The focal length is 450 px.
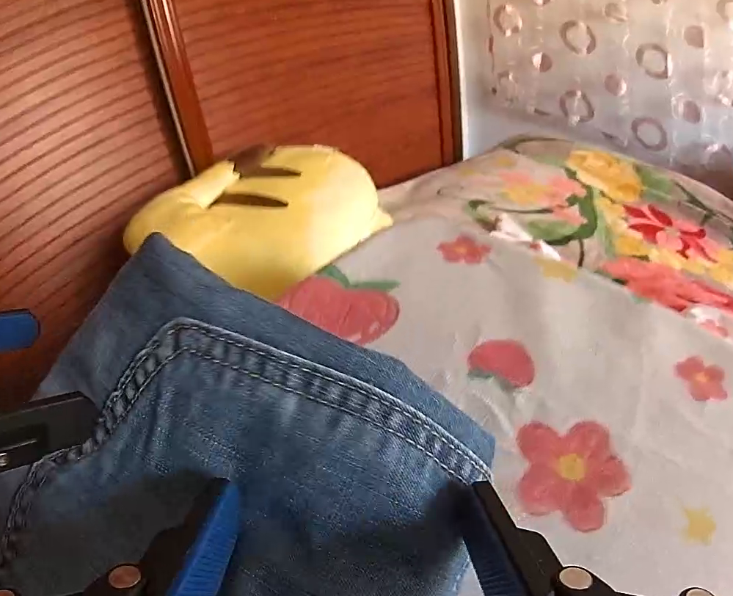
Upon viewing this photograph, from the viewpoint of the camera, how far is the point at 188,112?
24.21 inches

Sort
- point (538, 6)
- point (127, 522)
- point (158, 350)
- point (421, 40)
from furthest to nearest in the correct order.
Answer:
point (538, 6) > point (421, 40) > point (158, 350) > point (127, 522)

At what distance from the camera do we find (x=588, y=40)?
150.5 cm

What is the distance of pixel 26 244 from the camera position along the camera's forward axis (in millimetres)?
497

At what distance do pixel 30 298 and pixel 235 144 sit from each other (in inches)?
15.59

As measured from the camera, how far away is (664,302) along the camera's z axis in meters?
0.70

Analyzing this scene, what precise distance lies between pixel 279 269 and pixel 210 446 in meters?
0.43

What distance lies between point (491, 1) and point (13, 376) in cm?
207.5

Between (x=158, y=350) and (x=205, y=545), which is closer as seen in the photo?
(x=205, y=545)

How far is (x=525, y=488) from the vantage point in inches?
8.04

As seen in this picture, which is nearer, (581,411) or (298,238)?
(581,411)

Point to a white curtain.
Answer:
(684, 21)

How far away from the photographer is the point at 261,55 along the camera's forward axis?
2.258 ft

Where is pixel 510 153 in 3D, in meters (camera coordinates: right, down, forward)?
(0.385, -0.402, 1.178)

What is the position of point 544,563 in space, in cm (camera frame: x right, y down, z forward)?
(3.7, 5.2, 7.8)

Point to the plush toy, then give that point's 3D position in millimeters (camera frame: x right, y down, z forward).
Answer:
(266, 219), at (-126, -102, 582)

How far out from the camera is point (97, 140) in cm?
53.5

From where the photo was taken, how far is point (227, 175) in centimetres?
64.1

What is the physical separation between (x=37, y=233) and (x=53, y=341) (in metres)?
0.16
